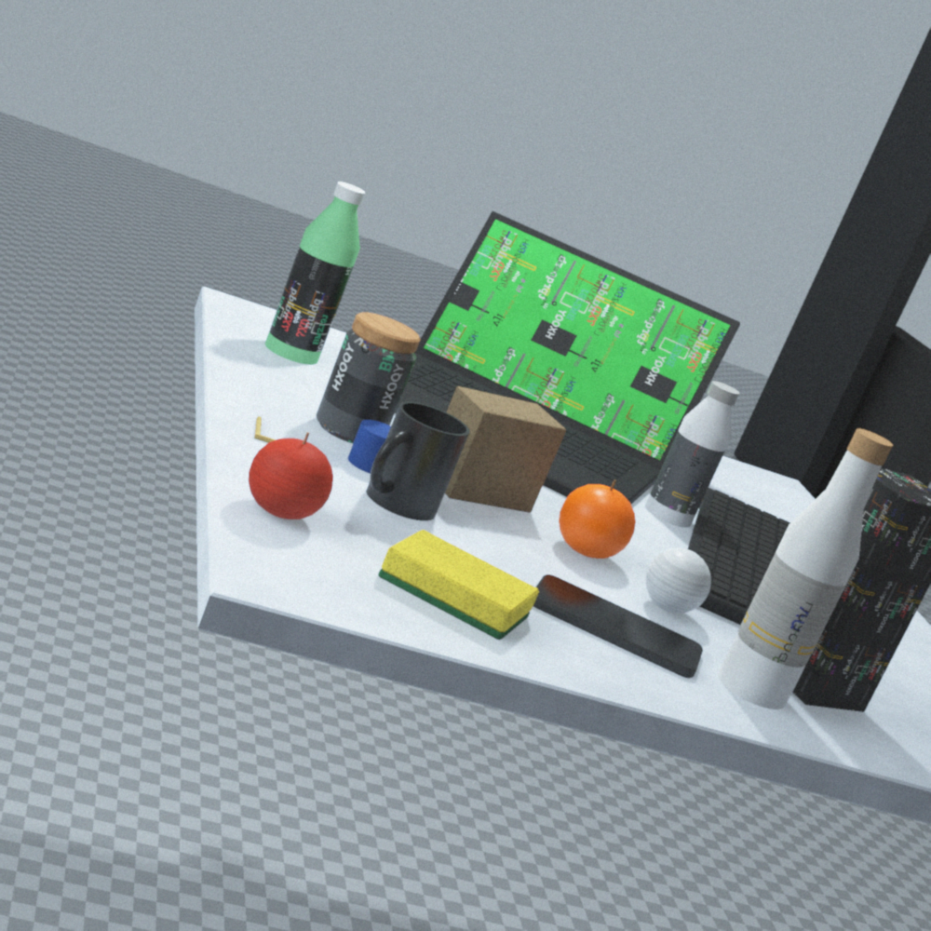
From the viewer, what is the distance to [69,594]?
256.0 cm

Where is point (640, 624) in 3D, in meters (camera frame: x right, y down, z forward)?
(0.144, 0.131, 1.336)

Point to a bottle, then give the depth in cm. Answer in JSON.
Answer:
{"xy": [694, 458], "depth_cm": 163.7}

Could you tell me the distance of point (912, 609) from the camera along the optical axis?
133.4 cm

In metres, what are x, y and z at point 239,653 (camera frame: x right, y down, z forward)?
(-0.363, 0.302, 2.594)

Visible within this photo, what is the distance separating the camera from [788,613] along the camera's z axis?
1.268 metres

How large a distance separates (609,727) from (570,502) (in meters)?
0.301

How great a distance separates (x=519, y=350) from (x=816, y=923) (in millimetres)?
1158

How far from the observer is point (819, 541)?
1.252m

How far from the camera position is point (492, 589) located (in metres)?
1.232

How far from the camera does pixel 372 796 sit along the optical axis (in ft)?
7.675

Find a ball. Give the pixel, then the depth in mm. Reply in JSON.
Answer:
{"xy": [678, 580], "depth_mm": 1382}

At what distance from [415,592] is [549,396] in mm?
635

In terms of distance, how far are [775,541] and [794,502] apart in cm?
25.2

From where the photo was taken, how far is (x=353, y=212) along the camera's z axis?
165.9cm

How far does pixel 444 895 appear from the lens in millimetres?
2173

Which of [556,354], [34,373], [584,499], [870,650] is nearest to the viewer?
[870,650]

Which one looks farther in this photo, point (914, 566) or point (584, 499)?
point (584, 499)
